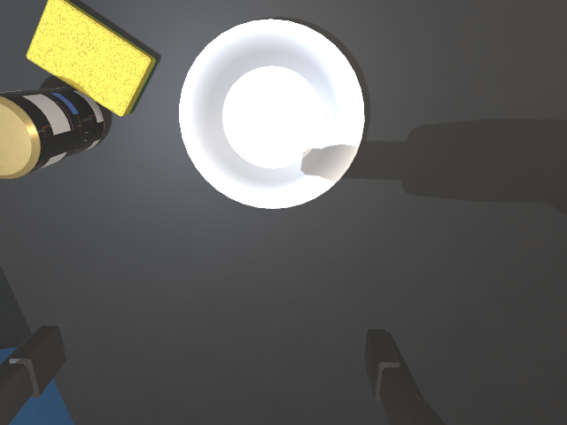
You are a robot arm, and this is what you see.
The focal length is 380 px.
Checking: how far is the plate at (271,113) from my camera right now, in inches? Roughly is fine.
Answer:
Roughly 16 inches.
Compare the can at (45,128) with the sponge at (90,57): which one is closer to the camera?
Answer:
The can.
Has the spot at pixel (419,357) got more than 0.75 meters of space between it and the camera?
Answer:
Nope.
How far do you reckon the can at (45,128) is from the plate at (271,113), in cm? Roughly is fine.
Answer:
Roughly 21 centimeters.
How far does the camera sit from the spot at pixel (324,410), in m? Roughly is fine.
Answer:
Roughly 0.55 meters.
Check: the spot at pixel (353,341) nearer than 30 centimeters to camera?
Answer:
Nope.
